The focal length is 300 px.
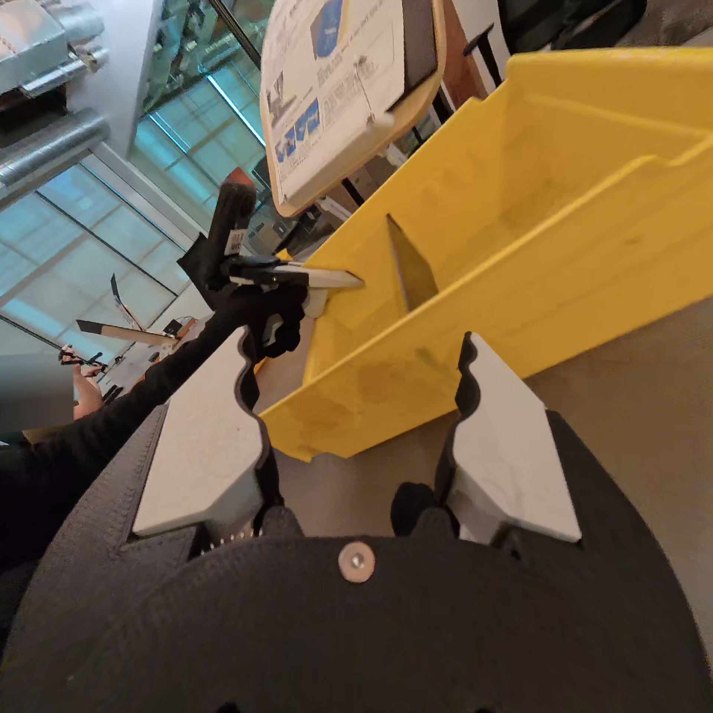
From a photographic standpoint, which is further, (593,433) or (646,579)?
(593,433)

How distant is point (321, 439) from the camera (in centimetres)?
23.2

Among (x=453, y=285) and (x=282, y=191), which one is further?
(x=282, y=191)

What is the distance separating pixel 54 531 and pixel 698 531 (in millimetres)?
538

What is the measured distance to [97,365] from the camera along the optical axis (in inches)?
99.38

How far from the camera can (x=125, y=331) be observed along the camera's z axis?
118.2 cm

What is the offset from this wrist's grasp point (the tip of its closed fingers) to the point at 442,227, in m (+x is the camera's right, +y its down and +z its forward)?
(0.090, -0.120, 0.159)

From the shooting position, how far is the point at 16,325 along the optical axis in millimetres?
3779

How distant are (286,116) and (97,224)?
18.198 feet

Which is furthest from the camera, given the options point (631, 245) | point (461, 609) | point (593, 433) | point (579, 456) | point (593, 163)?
point (593, 163)

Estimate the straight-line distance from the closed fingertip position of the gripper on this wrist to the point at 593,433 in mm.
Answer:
150

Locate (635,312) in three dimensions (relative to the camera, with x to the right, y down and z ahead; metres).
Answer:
(0.138, -0.022, 0.148)

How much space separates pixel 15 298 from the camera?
3.799m

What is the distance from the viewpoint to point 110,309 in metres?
4.401

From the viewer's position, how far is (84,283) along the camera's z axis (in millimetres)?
4228

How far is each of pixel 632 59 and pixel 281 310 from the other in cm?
32.1

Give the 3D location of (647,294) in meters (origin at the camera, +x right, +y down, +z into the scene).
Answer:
(0.136, -0.029, 0.140)

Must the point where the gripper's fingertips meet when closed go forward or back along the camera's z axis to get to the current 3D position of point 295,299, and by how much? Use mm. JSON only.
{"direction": "forward", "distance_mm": 201}

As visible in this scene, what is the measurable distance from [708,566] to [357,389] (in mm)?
169

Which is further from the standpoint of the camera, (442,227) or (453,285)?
(442,227)

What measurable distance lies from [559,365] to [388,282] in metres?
0.203

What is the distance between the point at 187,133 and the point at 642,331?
6.780 meters

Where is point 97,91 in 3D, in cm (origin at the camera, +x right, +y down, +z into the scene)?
(-303.0, -310.0, 349.4)

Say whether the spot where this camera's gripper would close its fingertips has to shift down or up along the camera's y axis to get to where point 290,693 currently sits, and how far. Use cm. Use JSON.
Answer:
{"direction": "down", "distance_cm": 5.7}

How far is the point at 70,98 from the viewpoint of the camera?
369.6 centimetres

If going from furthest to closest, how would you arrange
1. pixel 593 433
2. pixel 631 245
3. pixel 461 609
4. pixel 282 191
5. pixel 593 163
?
1. pixel 282 191
2. pixel 593 163
3. pixel 593 433
4. pixel 631 245
5. pixel 461 609

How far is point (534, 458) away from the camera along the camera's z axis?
7.2 cm
